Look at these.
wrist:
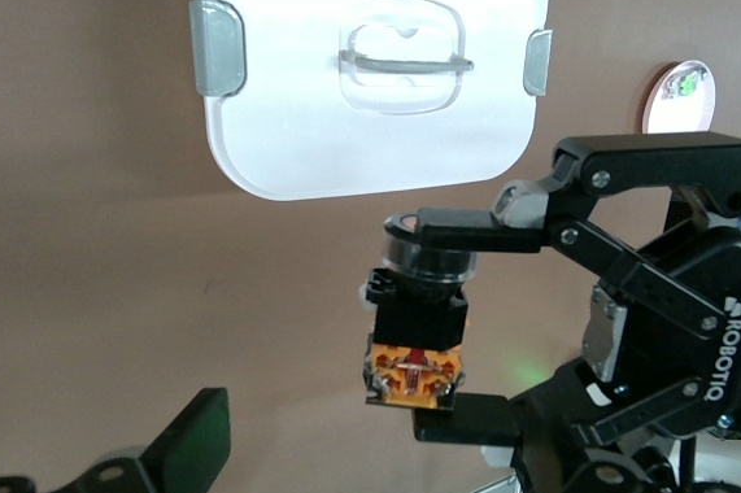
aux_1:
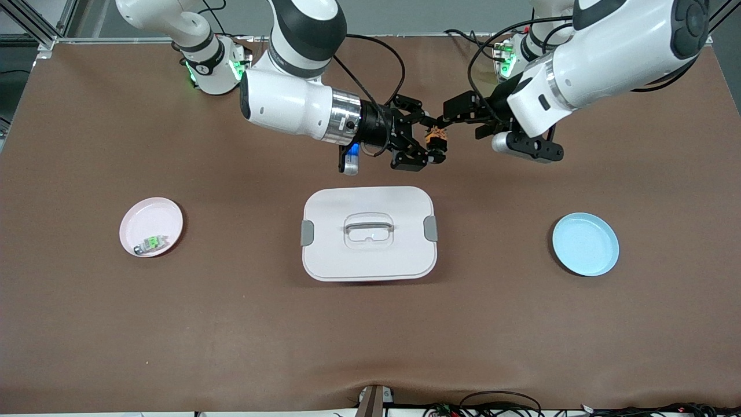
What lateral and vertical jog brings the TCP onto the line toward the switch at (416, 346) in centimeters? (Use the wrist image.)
Go 1.3 centimeters right and 2.2 centimeters up.

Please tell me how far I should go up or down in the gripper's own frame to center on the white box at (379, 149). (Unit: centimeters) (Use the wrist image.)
Around 10.5 centimeters up, I think.

